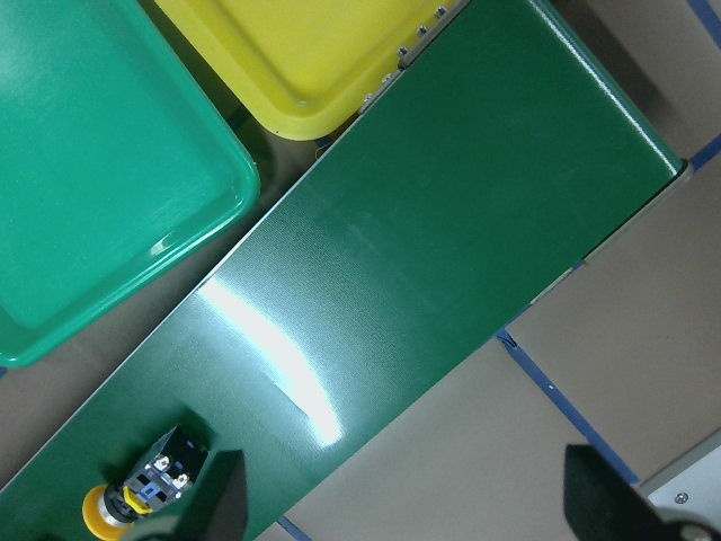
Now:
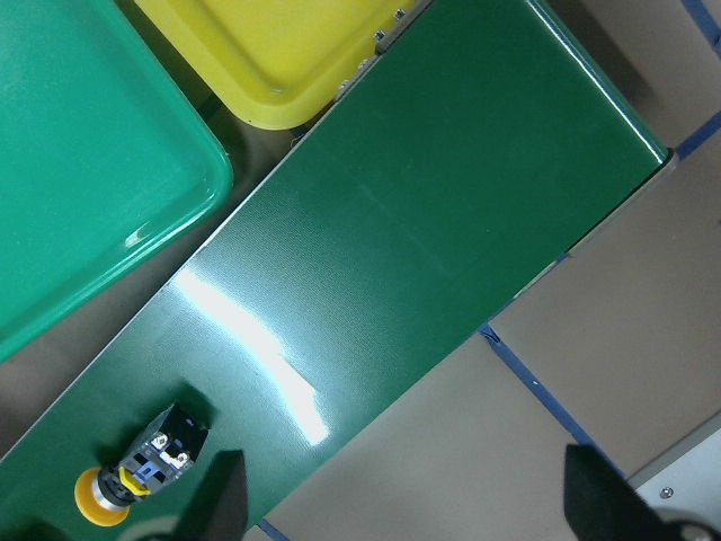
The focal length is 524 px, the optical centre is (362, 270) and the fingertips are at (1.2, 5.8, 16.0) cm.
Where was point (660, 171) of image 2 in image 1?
[674, 182]
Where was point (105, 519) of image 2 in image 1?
[110, 534]
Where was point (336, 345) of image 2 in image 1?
[348, 358]
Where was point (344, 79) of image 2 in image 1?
[368, 92]
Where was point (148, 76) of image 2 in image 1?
[180, 86]
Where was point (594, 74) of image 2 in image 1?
[610, 89]
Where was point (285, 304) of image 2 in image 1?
[304, 315]
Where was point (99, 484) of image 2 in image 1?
[105, 501]
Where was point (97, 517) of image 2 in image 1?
[103, 533]
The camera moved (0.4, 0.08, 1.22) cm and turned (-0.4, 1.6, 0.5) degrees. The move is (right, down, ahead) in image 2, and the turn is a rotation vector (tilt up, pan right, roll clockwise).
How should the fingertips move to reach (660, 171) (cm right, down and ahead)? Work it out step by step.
In image 1: (674, 182)
Lens distortion: small
Without the rotation = (674, 182) rotated by (0.4, -1.6, -0.5) degrees = (654, 177)
Parallax in x = 654 - 660 = -6 px, too small to triangulate
Estimated depth ≈ 28.3 cm
Right of the camera = (x - centre x) · depth / focal length = (660 - 362) · 28.3 / 524 = 16.1 cm
Down from the camera = (y - centre y) · depth / focal length = (171 - 270) · 28.3 / 524 = -5.3 cm
Offset = (right, down, depth) - fingertips = (16.1, -5.3, 28.3) - (1.2, 5.8, 16.0) = (14.9, -11.1, 12.3) cm
Between the fingers? no
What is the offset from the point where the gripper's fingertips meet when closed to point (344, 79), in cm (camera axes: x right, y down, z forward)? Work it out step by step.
In image 1: (368, 92)
Lens distortion: small
Without the rotation = (368, 92) rotated by (0.4, -1.6, -0.5) degrees = (352, 88)
Parallax in y = 88 - 79 = 9 px, too small to triangulate
Estimated depth ≈ 30.9 cm
Right of the camera = (x - centre x) · depth / focal length = (344 - 362) · 30.9 / 524 = -1.1 cm
Down from the camera = (y - centre y) · depth / focal length = (79 - 270) · 30.9 / 524 = -11.3 cm
Offset = (right, down, depth) - fingertips = (-1.1, -11.3, 30.9) - (1.2, 5.8, 16.0) = (-2.3, -17.1, 14.9) cm
Between the fingers? no
